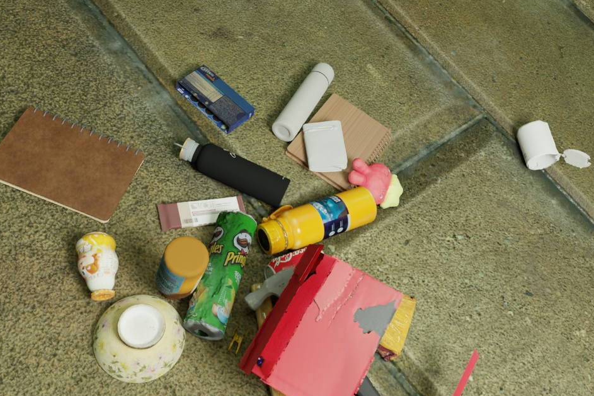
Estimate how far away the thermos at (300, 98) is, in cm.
125.6
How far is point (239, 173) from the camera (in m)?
1.076
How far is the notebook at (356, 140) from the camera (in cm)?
124.7
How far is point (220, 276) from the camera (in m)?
0.954
